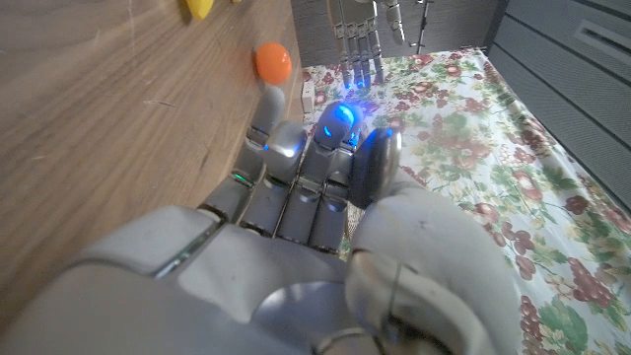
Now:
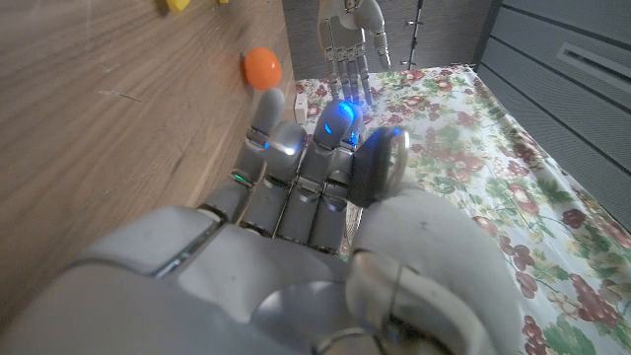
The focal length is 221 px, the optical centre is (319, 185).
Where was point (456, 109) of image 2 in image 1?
[465, 96]
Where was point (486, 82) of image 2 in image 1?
[497, 65]
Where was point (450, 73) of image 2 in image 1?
[459, 57]
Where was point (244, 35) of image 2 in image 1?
[254, 30]
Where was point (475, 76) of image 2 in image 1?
[486, 60]
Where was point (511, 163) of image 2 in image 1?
[517, 150]
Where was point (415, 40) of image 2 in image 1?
[425, 21]
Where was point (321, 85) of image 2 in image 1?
[328, 72]
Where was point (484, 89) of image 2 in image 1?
[494, 73]
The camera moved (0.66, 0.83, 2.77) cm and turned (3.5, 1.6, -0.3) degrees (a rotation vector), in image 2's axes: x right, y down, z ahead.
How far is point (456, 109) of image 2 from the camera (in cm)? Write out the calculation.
Same point in image 1: (465, 96)
Lens distortion: small, but non-square pixels can throw off triangulation
Depth by eye ≈ 86.7 cm
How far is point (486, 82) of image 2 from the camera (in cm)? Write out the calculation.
Same point in image 1: (497, 65)
Lens distortion: small, but non-square pixels can throw off triangulation
Depth by eye ≈ 180.3 cm
